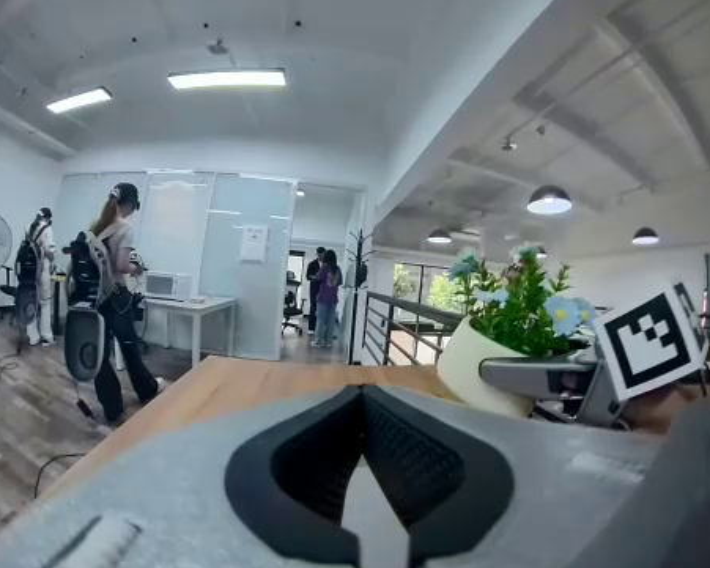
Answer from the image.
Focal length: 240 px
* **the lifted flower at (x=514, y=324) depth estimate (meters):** 0.23
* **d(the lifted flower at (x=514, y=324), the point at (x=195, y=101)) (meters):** 4.21
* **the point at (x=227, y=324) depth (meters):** 2.87
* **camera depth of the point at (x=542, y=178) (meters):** 3.63
